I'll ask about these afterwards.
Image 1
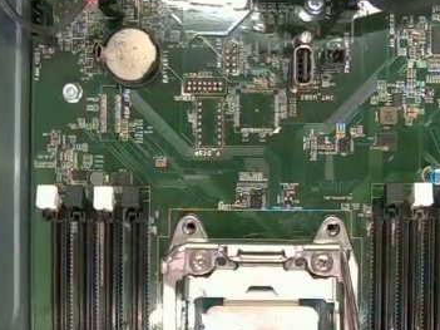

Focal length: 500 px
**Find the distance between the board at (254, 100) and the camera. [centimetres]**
19.7cm

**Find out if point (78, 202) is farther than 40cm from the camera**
no

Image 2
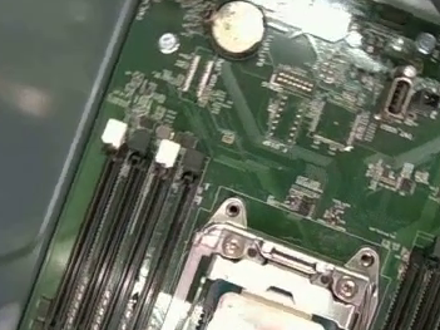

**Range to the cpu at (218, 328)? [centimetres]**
18.9cm

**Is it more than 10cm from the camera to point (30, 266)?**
yes

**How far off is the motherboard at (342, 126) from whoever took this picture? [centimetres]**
19.6cm

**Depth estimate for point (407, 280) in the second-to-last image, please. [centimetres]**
19.2cm

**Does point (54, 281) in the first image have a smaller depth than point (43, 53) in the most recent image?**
no

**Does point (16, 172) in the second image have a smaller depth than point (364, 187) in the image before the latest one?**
yes

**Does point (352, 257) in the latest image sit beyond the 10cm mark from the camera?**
yes

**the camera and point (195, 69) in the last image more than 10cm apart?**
yes

